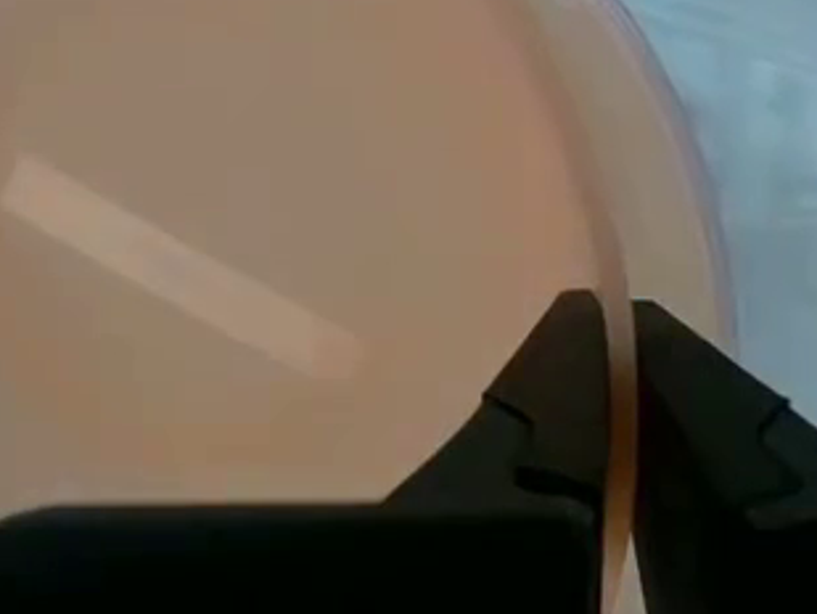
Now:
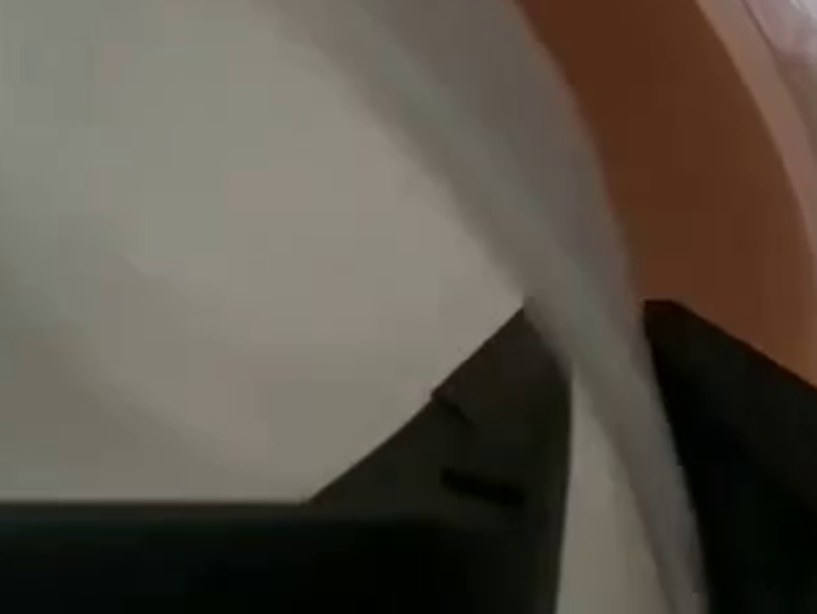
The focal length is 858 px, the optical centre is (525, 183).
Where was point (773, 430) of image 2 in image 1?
on the gripper
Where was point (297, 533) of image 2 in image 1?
on the gripper
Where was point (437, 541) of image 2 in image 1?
on the gripper
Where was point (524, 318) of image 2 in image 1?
on the gripper
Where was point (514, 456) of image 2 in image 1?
on the gripper
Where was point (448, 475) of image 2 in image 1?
on the gripper
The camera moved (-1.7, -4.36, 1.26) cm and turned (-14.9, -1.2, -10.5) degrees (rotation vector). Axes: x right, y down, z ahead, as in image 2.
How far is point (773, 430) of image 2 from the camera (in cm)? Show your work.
In image 1: it moves with the camera, so can't triangulate
Estimated depth ≈ 6.8 cm
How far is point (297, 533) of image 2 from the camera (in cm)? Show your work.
In image 1: it moves with the camera, so can't triangulate
Estimated depth ≈ 3.4 cm
